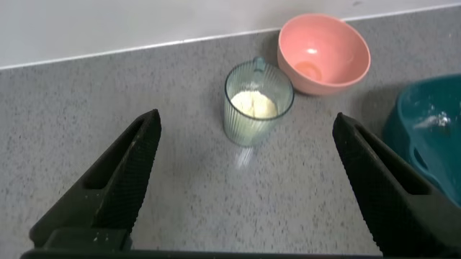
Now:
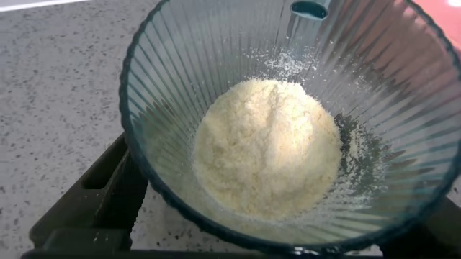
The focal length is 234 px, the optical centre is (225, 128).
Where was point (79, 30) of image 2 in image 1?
[144, 65]
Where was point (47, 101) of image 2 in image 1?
[137, 100]
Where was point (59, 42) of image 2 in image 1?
[134, 71]
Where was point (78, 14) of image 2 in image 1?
[141, 56]
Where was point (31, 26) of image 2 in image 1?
[116, 63]
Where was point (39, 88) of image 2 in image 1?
[131, 94]
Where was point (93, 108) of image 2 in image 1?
[162, 102]
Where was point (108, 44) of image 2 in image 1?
[161, 71]
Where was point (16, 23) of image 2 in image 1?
[107, 61]
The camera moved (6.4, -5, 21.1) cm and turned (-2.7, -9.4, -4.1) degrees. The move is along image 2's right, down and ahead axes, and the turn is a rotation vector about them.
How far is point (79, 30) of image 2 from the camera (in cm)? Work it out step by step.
Same point in image 1: (144, 65)
Lens distortion: small
Without the rotation = (144, 65) rotated by (2.7, 9.4, 4.1) degrees = (189, 52)
Disparity in x = 189 - 79 = 110 px
Pixels from centre = 189 - 225 = -36 px
Depth = (focal length * move right - pixels from centre * move ahead) / disparity = (234 * 6.4 - (-36) * 21.1) / 110 = (1497.6 - (-759.6)) / 110 = 2257.2 / 110 = 20.5 cm
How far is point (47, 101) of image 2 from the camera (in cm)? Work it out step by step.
Same point in image 1: (137, 100)
Lens distortion: small
Without the rotation = (137, 100) rotated by (2.7, 9.4, 4.1) degrees = (181, 86)
Disparity in x = 181 - 47 = 134 px
Pixels from centre = 181 - 225 = -44 px
Depth = (focal length * move right - pixels from centre * move ahead) / disparity = (234 * 6.4 - (-44) * 21.1) / 134 = (1497.6 - (-928.4)) / 134 = 2426 / 134 = 18.1 cm
